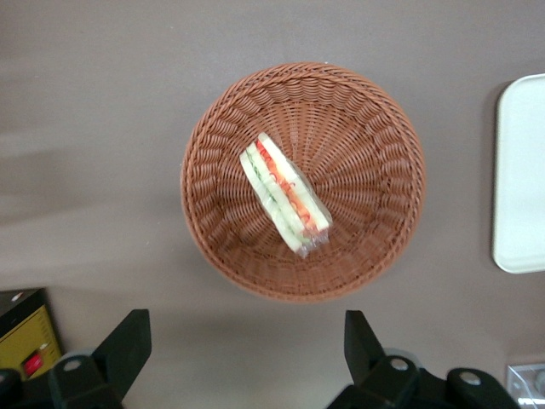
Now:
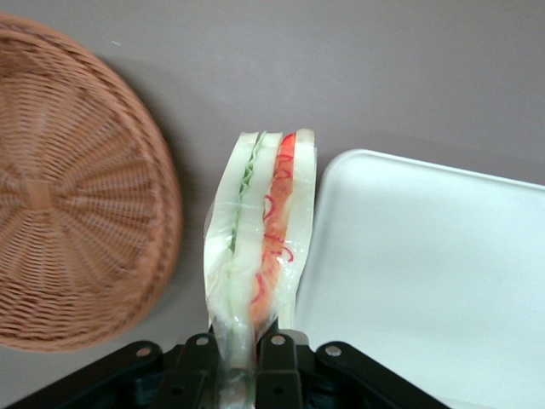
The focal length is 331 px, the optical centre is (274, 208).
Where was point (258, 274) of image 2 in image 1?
out of view
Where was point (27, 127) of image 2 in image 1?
[284, 141]
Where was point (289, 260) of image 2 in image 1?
out of view
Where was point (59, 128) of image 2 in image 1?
[306, 134]
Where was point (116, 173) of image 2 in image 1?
[353, 153]
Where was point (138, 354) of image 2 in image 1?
on the gripper
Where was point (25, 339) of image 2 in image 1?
[323, 291]
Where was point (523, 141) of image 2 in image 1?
out of view
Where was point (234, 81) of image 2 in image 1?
[420, 60]
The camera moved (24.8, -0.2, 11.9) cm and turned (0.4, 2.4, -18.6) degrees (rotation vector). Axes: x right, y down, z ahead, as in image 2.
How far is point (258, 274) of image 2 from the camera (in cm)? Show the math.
In image 1: out of view, so can't triangulate
Depth by eye ≈ 13.2 cm
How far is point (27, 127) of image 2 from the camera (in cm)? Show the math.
In image 1: (284, 141)
Lens distortion: small
With the camera's turn undone = (284, 141) rotated by (-0.4, -2.4, 18.6) degrees = (291, 148)
Shift in x = 291 - 27 = 264 px
Pixels from centre = 291 - 274 = 17 px
Depth = (focal length · move right - pixels from centre · move ahead) / shift = (331 · 24.8 - 17 · 11.9) / 264 = (8208.8 - 202.3) / 264 = 8006.5 / 264 = 30.3 cm
